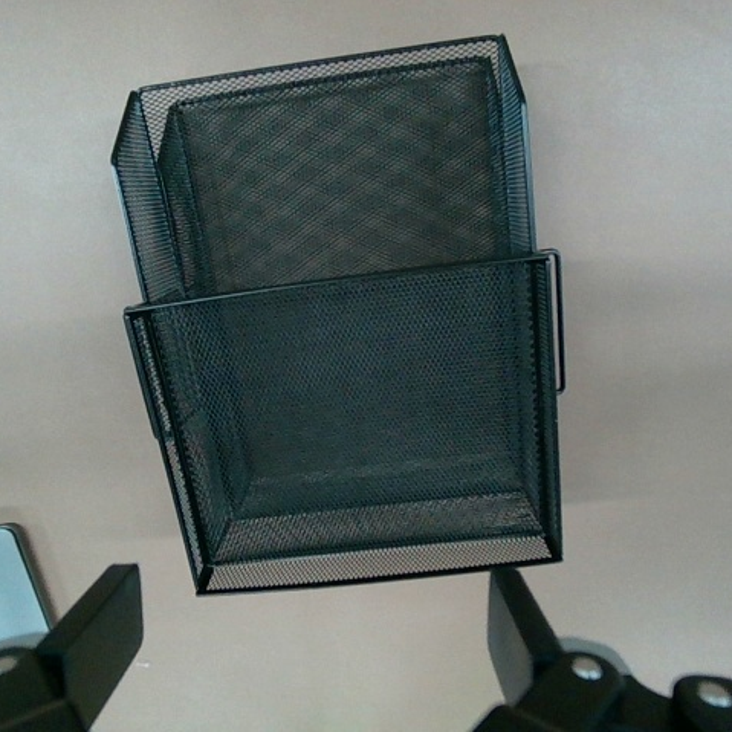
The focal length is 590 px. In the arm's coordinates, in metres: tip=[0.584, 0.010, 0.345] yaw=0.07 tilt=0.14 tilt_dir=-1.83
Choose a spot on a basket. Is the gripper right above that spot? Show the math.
Basket: at (344, 335)
Going straight down, the gripper lands at: (361, 336)
Offset right in the picture ≈ -0.014 m
Offset up in the picture ≈ 0.001 m
Picture right, in the arm's axes = (cos(yaw), sin(yaw)) = (cos(0.07), sin(0.07)) = (0.998, 0.070)
Picture up, in the arm's axes = (-sin(yaw), cos(yaw)) = (-0.070, 0.998)
Move = offset right * picture right + offset up * picture up = -0.014 * (0.998, 0.070) + 0.001 * (-0.070, 0.998) = (-0.014, 0.000) m
Goal = tip + move = (0.584, 0.010) + (-0.014, 0.000) = (0.570, 0.010) m
Distance to move = sqrt((-0.014)^2 + 0.000^2) = 0.014 m
Lined up (within 0.02 m)? 0.014 < 0.02, so yes
